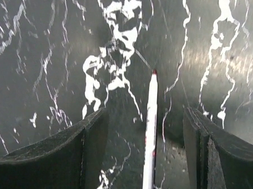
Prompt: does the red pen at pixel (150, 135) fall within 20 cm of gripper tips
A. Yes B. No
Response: A.

